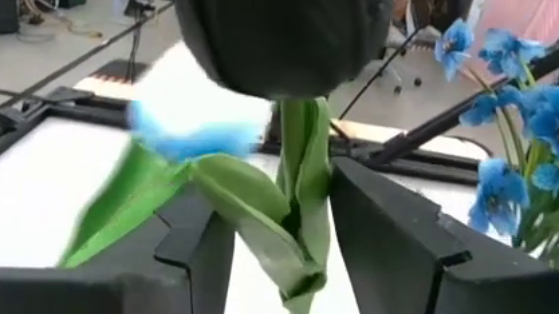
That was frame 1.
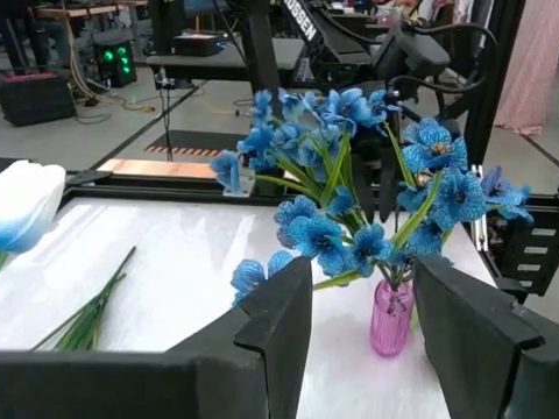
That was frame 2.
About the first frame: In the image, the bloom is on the right.
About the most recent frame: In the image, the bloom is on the left.
